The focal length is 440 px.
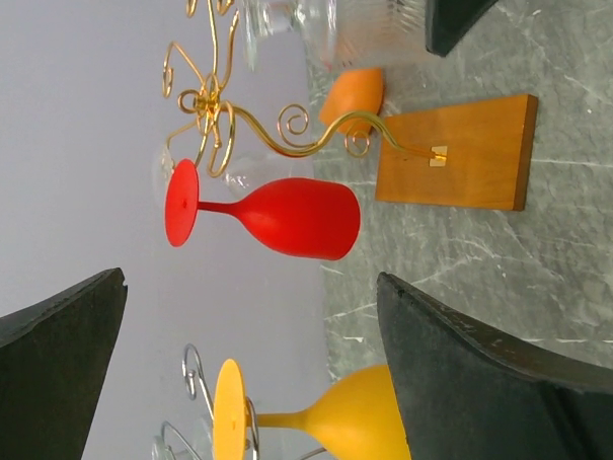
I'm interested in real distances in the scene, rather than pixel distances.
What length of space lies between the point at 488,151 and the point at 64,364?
490 mm

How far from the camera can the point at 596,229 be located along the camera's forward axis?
425mm

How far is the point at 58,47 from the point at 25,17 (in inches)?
2.26

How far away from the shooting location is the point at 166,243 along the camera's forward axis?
652mm

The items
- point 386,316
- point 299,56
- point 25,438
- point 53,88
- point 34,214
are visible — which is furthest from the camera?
point 299,56

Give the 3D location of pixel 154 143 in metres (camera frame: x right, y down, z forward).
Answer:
(-0.241, -0.137, 0.672)

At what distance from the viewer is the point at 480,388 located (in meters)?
0.081

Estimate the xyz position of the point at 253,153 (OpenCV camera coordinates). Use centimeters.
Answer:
(-9.4, -13.4, 76.5)

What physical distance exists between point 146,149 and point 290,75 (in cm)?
33.1

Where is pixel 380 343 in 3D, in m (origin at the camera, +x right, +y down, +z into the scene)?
(0.106, 0.166, 0.649)

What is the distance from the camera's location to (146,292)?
62.2 centimetres

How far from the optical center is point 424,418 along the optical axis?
10.7 centimetres

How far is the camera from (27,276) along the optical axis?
0.542 metres

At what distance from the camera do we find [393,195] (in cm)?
61.8

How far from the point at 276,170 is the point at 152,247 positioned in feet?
0.865

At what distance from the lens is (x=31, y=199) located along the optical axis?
1.844 feet

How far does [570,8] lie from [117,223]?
0.600 meters

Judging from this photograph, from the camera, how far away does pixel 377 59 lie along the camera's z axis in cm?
25.0

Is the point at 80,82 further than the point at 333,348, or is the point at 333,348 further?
the point at 333,348

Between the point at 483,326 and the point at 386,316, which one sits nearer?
the point at 483,326

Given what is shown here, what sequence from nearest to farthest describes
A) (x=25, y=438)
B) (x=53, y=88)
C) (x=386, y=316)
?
(x=25, y=438)
(x=386, y=316)
(x=53, y=88)

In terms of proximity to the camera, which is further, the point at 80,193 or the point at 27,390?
the point at 80,193
